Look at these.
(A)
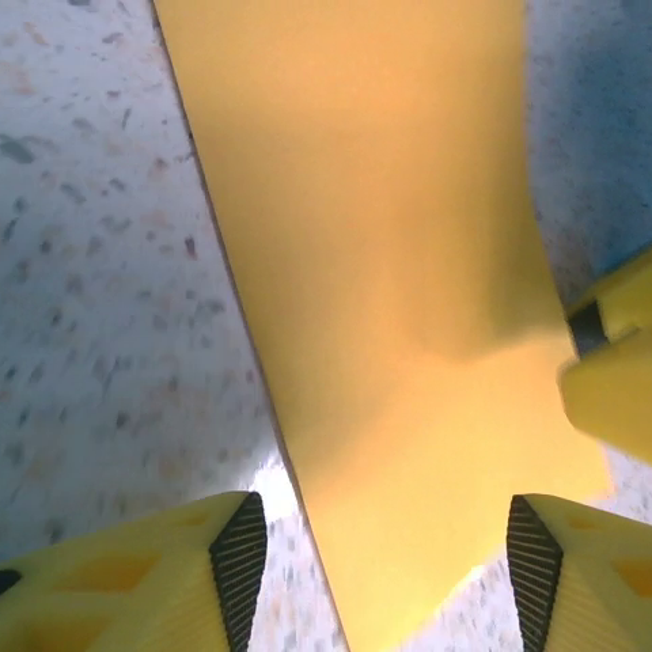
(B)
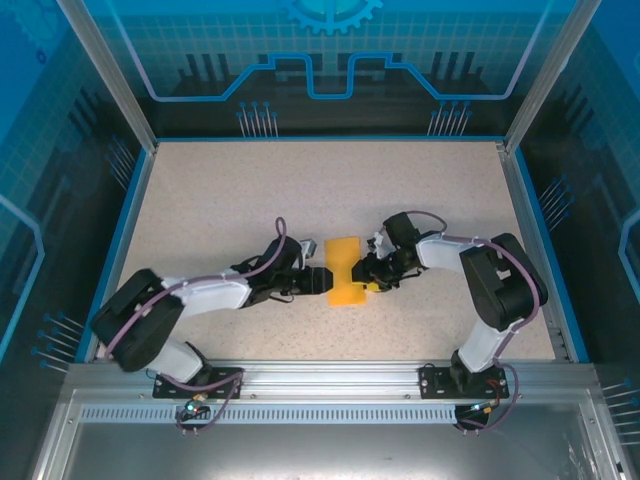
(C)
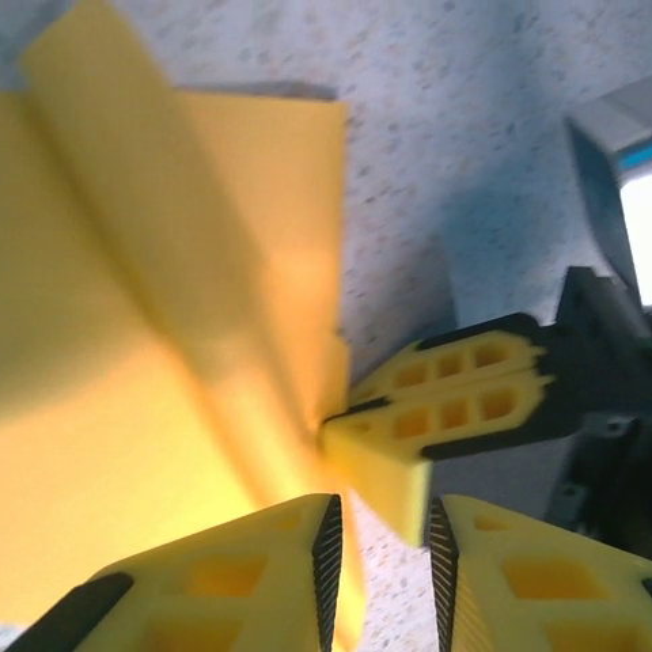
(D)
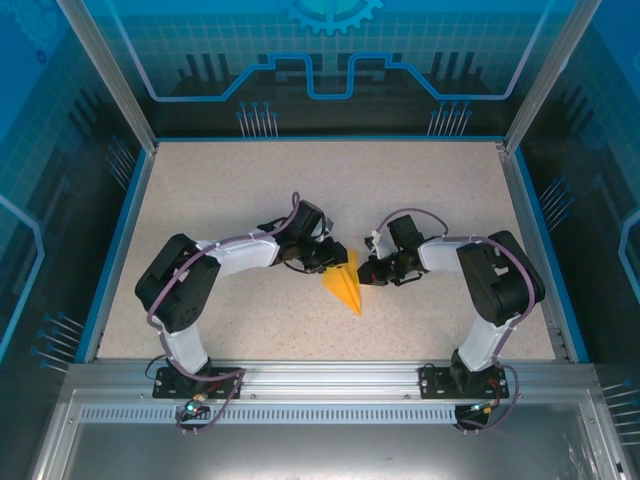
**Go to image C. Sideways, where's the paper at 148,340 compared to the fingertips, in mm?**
52 mm to the left

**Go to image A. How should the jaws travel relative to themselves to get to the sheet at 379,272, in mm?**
2 mm to the left, 28 mm up, 48 mm forward

